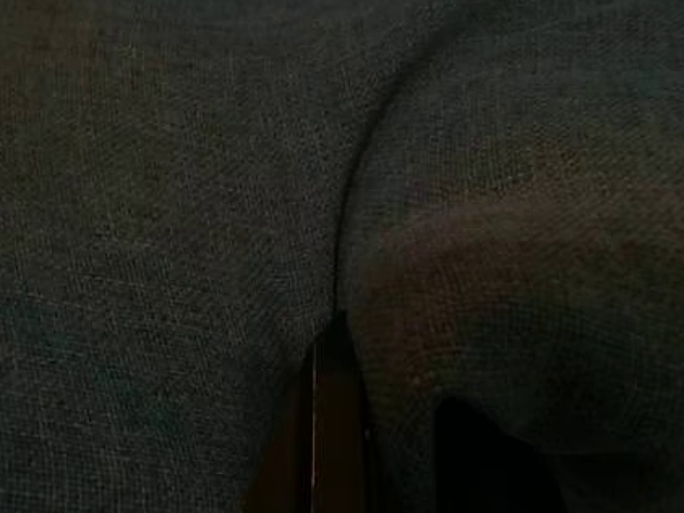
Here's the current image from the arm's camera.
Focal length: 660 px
How far is the surface at (115, 228) from me, looking through this camera? In mm, please. Number only.
98

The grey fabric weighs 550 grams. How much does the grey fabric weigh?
550 grams

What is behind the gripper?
A dark, grey woven cloth is behind the gripper.

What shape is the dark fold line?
a curved arc

Say which is nearer to the lens: the spot at (132, 190) or the surface at (564, 264).
surface at (564, 264)

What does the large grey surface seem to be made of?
woven fabric

